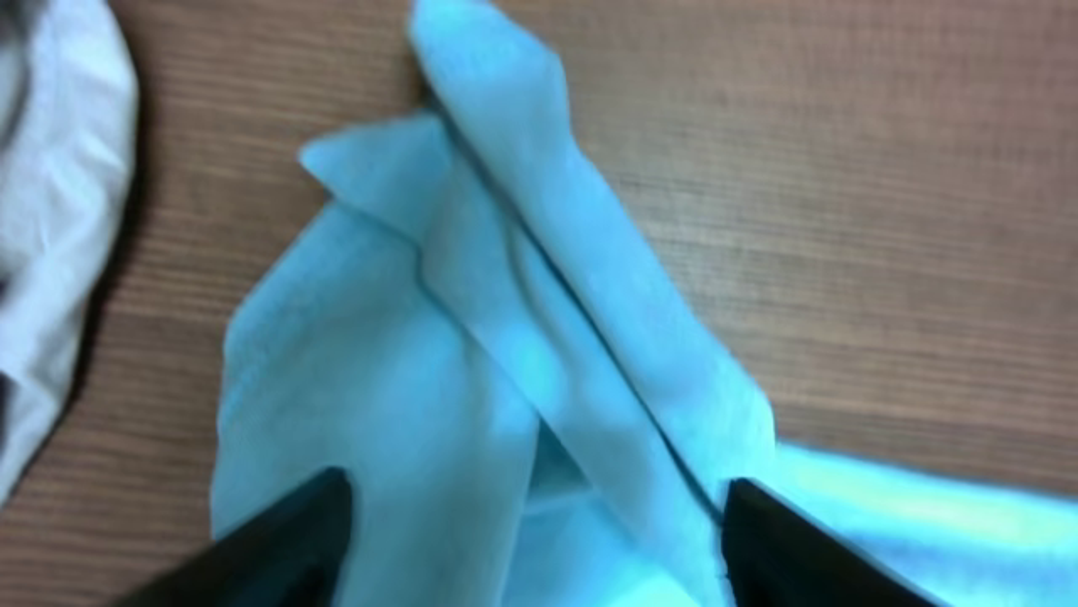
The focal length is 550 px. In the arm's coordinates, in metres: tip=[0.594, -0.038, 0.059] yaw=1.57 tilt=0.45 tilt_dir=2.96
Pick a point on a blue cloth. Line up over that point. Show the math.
Blue cloth: at (474, 354)
Going straight down, the gripper lands at: (522, 434)
Error right in the image ≈ -0.012 m
Error up in the image ≈ 0.020 m
Image right, in the arm's axes = (cos(yaw), sin(yaw)) = (cos(1.57), sin(1.57)) = (0.001, 1.000)
Image up, in the arm's axes = (-sin(yaw), cos(yaw)) = (-1.000, 0.001)
Move = error right × image right + error up × image up = -0.012 × (0.001, 1.000) + 0.020 × (-1.000, 0.001) = (-0.020, -0.012) m
New position = tip + move = (0.594, -0.038) + (-0.020, -0.012) = (0.574, -0.050) m
Distance to move = √((-0.020)² + (-0.012)²) = 0.023 m
Lined up already (within 0.02 m)? 0.023 ≥ 0.02, so no
